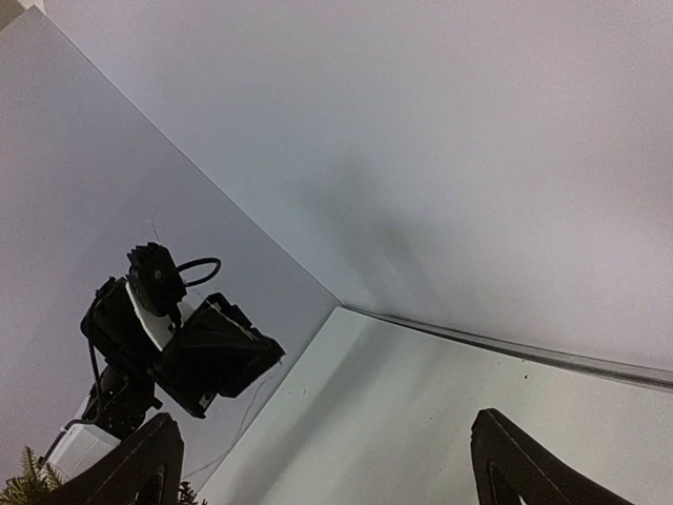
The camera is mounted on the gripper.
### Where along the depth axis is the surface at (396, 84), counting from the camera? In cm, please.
From where the picture was taken, the surface at (396, 84) is about 23.7 cm away.

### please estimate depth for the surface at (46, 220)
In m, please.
The depth of the surface at (46, 220) is 0.514 m.

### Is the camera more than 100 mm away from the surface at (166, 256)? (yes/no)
yes

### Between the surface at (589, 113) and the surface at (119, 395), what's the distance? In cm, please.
The direct distance between the surface at (589, 113) and the surface at (119, 395) works out to 44.9 cm.

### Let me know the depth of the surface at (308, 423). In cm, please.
The camera sees the surface at (308, 423) at a depth of 60.7 cm.

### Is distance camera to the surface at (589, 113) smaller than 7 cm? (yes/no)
no

